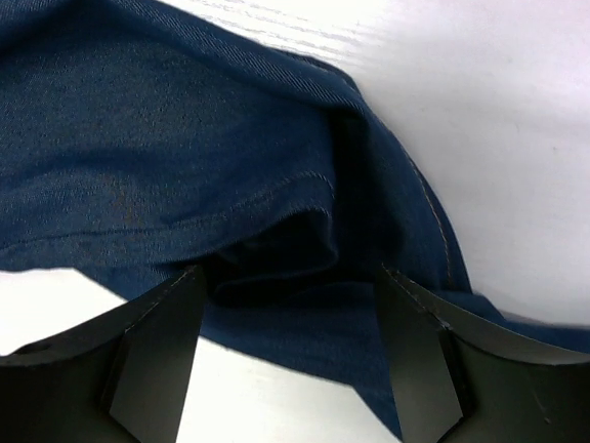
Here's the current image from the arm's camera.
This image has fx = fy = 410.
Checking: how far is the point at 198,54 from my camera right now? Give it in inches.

6.3 inches

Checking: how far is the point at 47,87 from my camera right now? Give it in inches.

6.7 inches

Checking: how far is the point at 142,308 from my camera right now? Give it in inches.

3.9 inches

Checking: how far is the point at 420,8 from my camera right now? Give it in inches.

6.7 inches

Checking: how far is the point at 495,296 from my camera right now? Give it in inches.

8.2 inches

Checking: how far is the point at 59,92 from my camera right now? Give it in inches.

6.8 inches

